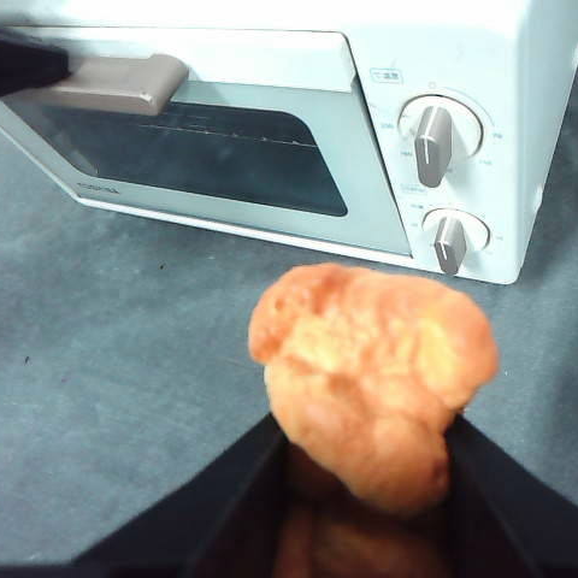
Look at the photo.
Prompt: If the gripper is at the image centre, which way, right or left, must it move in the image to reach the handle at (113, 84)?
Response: left

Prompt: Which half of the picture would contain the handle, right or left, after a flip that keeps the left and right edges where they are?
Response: left

